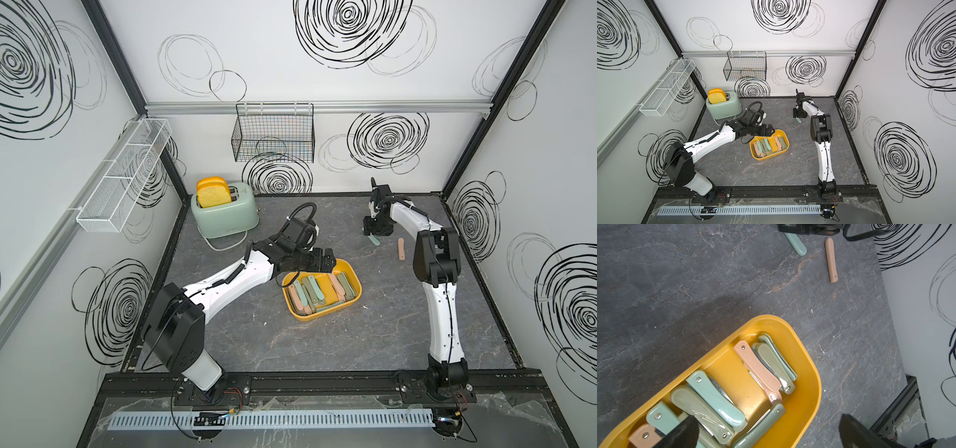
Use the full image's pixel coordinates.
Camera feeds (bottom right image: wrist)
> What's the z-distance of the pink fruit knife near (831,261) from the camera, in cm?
Roughly 36.6 cm.
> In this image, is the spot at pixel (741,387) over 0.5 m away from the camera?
No.
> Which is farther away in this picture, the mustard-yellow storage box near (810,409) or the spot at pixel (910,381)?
The spot at pixel (910,381).
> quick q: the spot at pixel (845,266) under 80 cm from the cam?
Yes.
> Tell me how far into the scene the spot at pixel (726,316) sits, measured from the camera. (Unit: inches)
Roughly 9.2 in.
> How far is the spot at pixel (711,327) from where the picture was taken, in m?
Roughly 0.221 m.
